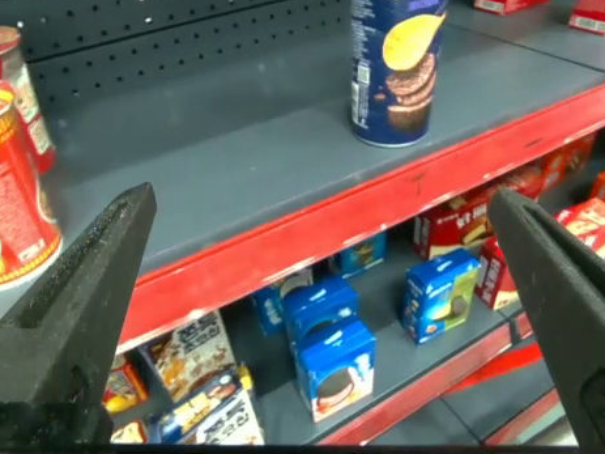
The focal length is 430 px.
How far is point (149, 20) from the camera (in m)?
0.445
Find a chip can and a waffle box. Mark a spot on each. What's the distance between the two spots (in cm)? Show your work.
Chip can: at (397, 8), depth ≈ 28.3 cm
Waffle box: at (441, 278), depth ≈ 59.3 cm
Gap in the image plane ≈ 25.9 cm
Depth gap = 59.3 − 28.3 = 31.0 cm
Total distance = √(gap in the image plane² + depth gap²) = √(25.9² + 31.0²) = 40.4 cm
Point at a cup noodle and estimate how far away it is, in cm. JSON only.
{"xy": [592, 220], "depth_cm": 66.7}
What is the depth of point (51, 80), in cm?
43.3
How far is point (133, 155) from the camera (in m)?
0.365
